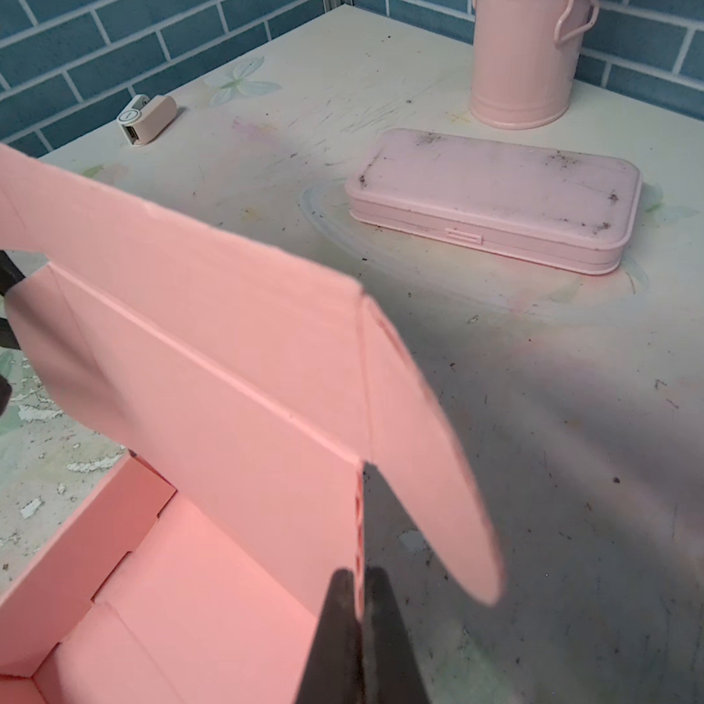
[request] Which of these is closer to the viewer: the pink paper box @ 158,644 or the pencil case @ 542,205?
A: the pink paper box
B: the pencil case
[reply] A
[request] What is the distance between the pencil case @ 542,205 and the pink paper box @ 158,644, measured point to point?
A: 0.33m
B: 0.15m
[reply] A
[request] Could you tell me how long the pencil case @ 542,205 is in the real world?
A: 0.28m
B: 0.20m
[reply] B
